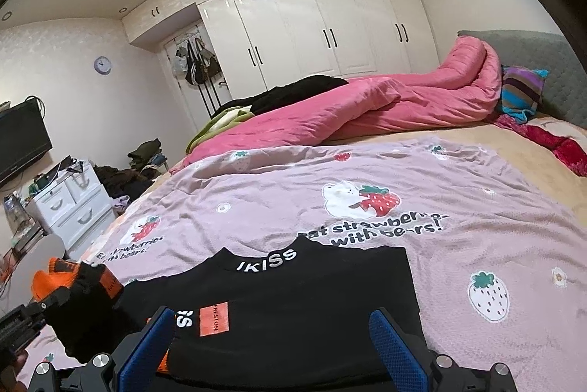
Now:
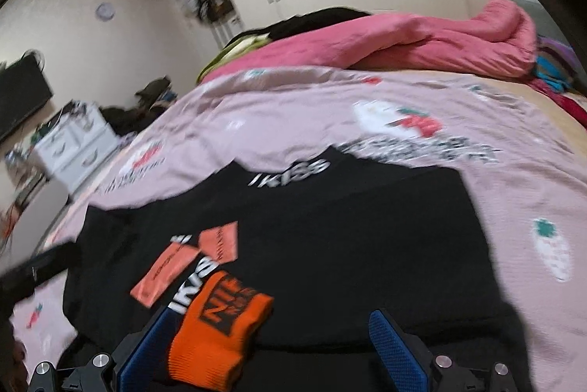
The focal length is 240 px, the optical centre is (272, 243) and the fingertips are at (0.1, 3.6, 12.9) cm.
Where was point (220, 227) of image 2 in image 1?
[216, 306]
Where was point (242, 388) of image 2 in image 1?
out of view
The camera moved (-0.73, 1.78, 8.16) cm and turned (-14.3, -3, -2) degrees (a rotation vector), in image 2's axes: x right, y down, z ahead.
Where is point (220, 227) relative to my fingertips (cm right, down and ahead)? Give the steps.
In image 1: (216, 306)
Lens distortion: too large to triangulate
Estimated depth ≈ 24.2 cm
Right of the camera = (x - centre x) · depth / focal length = (220 - 272) · 24.2 / 240 = -5.2 cm
Down from the camera = (y - centre y) · depth / focal length = (227 - 243) · 24.2 / 240 = -1.6 cm
From the fingertips = (right, down, depth) - fingertips = (-5.2, -1.6, 24.2) - (0.1, 3.6, 12.9) = (-5.3, -5.2, 11.3) cm
Between the fingers? no
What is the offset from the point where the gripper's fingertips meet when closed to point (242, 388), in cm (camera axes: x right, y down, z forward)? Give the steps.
In image 1: out of view, so can't triangulate
Estimated depth ≈ 13.8 cm
Right of the camera ≈ -2.0 cm
Down from the camera ≈ 9.7 cm
From the fingertips = (right, down, depth) - fingertips = (-2.0, 9.7, 13.8) - (0.1, 3.6, 12.9) = (-2.1, 6.1, 0.9) cm
Between the fingers? no
